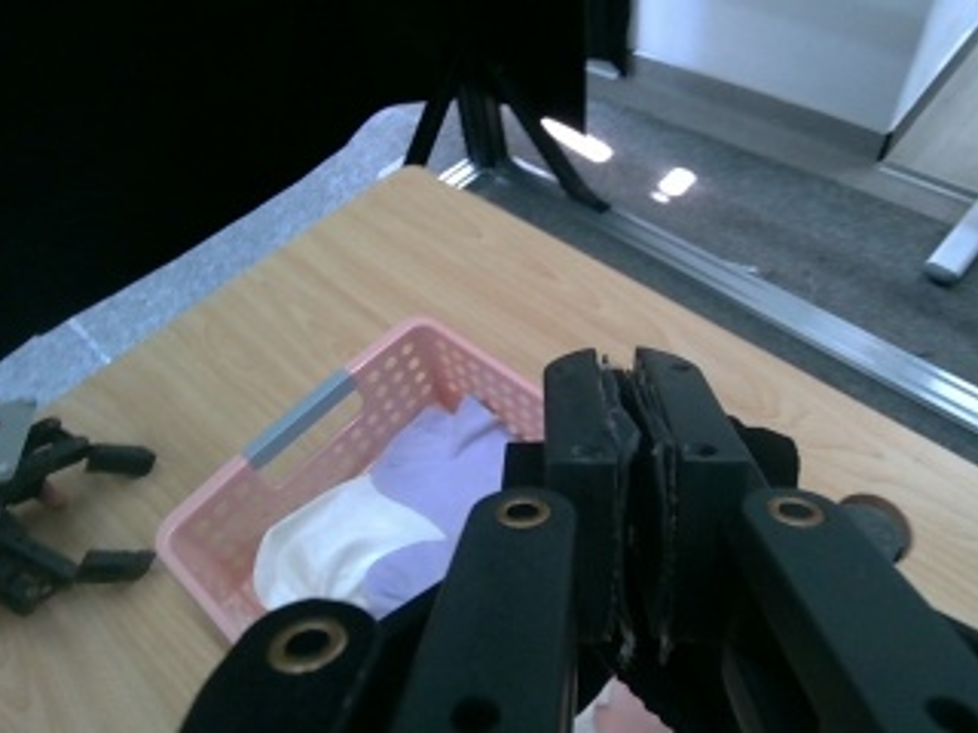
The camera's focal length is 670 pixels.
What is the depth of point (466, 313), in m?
0.564
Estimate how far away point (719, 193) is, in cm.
156.0
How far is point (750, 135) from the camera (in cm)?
168.6
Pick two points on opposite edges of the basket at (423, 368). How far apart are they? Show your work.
True size ~ 21.5 cm
Edge pixels: (175, 575), (497, 363)
Size in the image = sqrt((497 - 175)**2 + (575 - 363)**2) = 386 px
